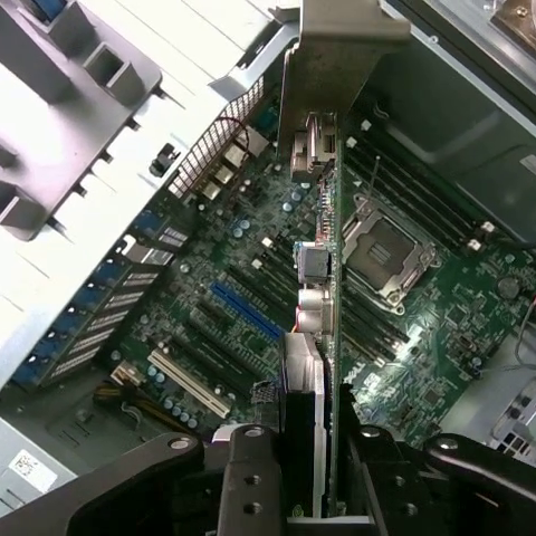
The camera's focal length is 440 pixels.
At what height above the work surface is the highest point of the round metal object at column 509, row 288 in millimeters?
18
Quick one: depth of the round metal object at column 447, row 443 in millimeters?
106
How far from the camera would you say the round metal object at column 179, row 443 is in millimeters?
104
